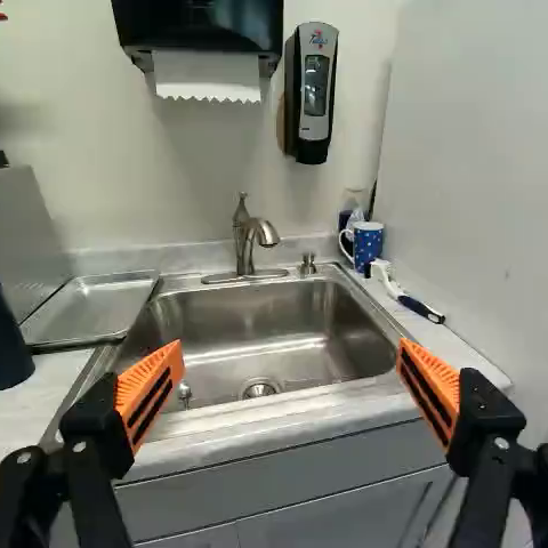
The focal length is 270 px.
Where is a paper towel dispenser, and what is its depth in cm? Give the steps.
Pixel: (202, 25)
Endpoints: (119, 38), (281, 38)
Apparent size = 281 - 119 = 162 px
True size ≈ 27.6 cm
Depth = focal length × true size / apparent size = 270 × 27.6 / 162 = 46.0 cm
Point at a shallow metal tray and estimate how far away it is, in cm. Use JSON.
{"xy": [93, 311], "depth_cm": 62.8}
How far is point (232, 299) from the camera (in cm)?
74.9
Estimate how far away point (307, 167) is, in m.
0.788
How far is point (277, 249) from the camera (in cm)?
85.2
